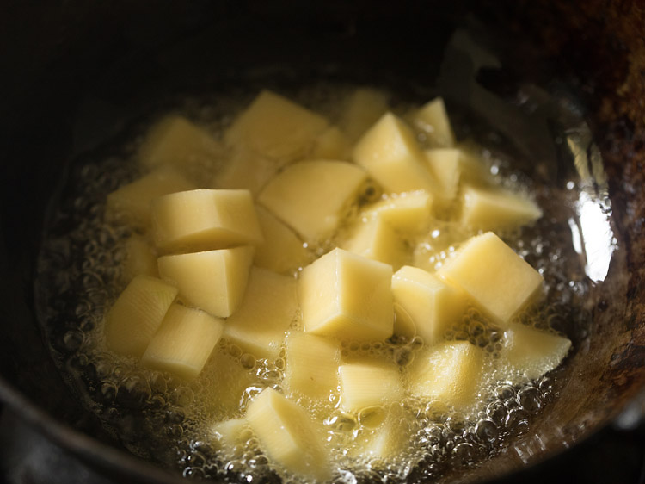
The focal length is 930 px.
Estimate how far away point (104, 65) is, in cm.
30.2
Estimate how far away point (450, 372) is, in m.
0.256
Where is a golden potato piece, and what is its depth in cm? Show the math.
Position in the image: (205, 220)
Edges: (152, 222), (256, 218)
Apparent size = sqrt((256 - 152)^2 + (222 - 218)^2) = 104 px
True size ≈ 3.0 cm
Depth = focal length * true size / apparent size = 930 * 3.0 / 104 = 26.8 cm
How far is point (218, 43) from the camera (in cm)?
31.8
